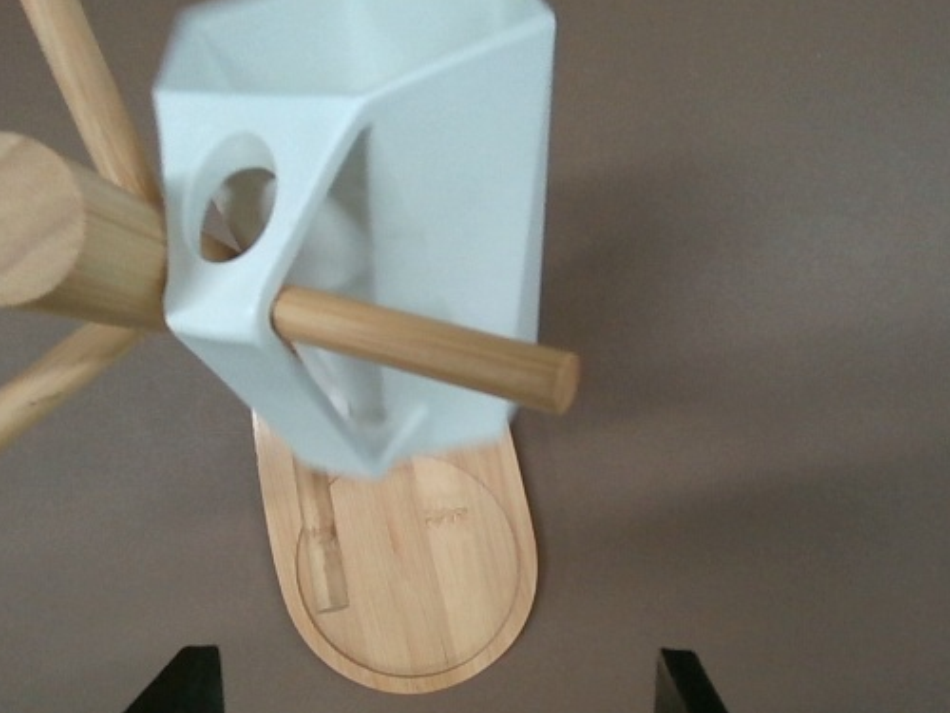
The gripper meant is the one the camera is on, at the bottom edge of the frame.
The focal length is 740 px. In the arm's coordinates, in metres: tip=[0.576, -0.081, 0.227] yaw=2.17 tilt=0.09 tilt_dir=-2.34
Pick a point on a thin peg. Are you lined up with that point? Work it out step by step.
Thin peg: pixel (422, 350)
Where the gripper would land: (475, 535)
Offset right in the picture ≈ 0.004 m
Offset up in the picture ≈ 0.073 m
Picture right, in the arm's axes = (cos(yaw), sin(yaw)) = (cos(2.17), sin(2.17)) = (-0.564, 0.826)
Picture up, in the arm's axes = (-sin(yaw), cos(yaw)) = (-0.826, -0.564)
Move = offset right × picture right + offset up × picture up = 0.004 × (-0.564, 0.826) + 0.073 × (-0.826, -0.564) = (-0.063, -0.038) m
New position = tip + move = (0.576, -0.081) + (-0.063, -0.038) = (0.513, -0.119) m
Length of the move = √((-0.063)² + (-0.038)²) = 0.074 m
Lined up (within 0.02 m)? 0.074 ≥ 0.02, so no
